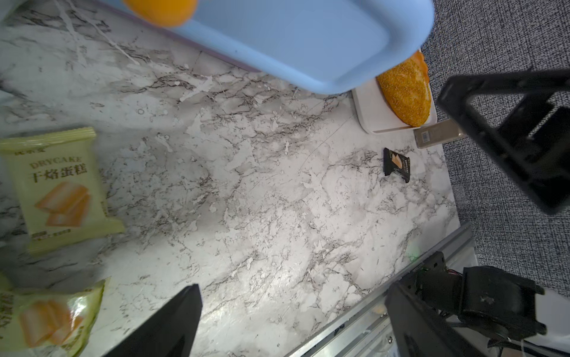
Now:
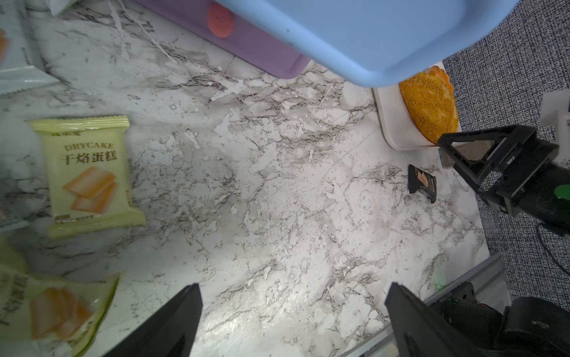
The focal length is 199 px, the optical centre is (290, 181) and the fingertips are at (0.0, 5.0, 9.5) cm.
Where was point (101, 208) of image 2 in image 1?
[77, 221]
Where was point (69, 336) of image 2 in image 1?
[62, 342]
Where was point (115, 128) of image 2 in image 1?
[81, 140]
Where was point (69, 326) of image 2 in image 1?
[61, 333]
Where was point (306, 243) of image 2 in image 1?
[286, 232]
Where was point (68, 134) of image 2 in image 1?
[32, 151]
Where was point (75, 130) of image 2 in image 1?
[38, 147]
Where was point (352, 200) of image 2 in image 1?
[329, 187]
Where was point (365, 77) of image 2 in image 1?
[317, 87]
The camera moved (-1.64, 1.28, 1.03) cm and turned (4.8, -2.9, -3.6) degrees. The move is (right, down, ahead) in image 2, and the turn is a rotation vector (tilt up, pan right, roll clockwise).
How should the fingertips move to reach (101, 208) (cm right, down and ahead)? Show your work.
Match in image 1: (77, 221)
Lens distortion: small
Without the rotation = (77, 221) rotated by (-4.8, 2.9, 3.6) degrees = (92, 223)
Parallax in y = 223 − 208 = 15 px
Pixels from centre = 223 − 181 = 42 px
Depth = (focal length × move down − pixels from centre × move ahead) / parallax = (199 × 1.28 − 42 × 1.03) / 15 = (254.72 − 43.26) / 15 = 211.46 / 15 = 14.1 cm
Right of the camera ≈ -13.5 cm
Down from the camera ≈ 1.7 cm
Offset = (right, down, depth) − fingertips = (-13.5, 1.7, 14.1) − (0.0, 5.0, 9.5) = (-13.5, -3.3, 4.6) cm
Is that point where the fingertips would close? no
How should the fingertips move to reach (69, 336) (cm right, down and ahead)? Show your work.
Match in image 1: (62, 342)
Lens distortion: small, but non-square pixels can throw off triangulation
Estimated depth ≈ 12.1 cm
Right of the camera ≈ -13.6 cm
Down from the camera ≈ 8.8 cm
Offset = (right, down, depth) − fingertips = (-13.6, 8.8, 12.1) − (0.0, 5.0, 9.5) = (-13.6, 3.8, 2.6) cm
Is that point where the fingertips would close? no
